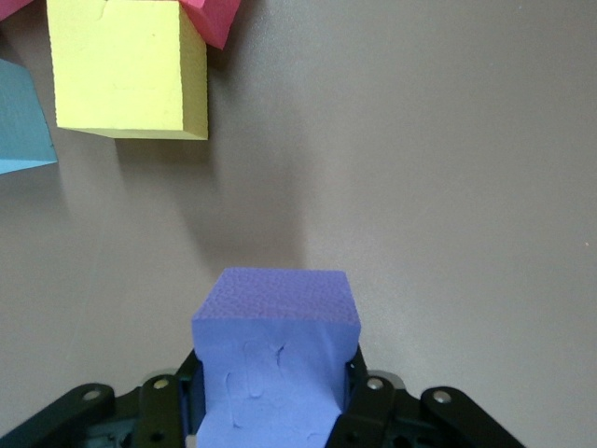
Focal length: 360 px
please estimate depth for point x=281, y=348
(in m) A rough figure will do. 0.13 m
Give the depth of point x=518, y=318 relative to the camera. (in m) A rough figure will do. 0.27 m
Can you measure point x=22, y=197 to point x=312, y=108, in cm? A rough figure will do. 20 cm
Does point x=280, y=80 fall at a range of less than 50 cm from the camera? yes
